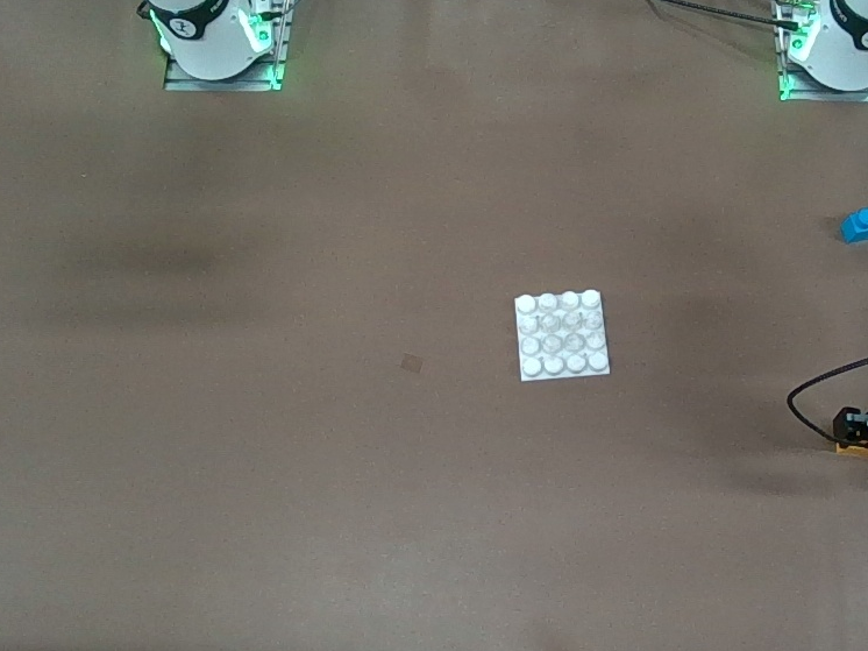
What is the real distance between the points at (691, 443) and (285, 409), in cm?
58.1
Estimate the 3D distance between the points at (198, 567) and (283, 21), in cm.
90.3
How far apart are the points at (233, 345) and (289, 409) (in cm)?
13.4
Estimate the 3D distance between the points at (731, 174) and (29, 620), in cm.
118.7
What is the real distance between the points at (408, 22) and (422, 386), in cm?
64.7
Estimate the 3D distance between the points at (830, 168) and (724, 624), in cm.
72.0
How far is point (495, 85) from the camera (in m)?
1.255
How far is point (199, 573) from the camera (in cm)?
101.4
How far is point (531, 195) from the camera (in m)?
1.201
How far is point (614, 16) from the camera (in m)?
1.295
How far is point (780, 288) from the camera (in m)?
1.148
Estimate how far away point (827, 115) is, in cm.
124.1
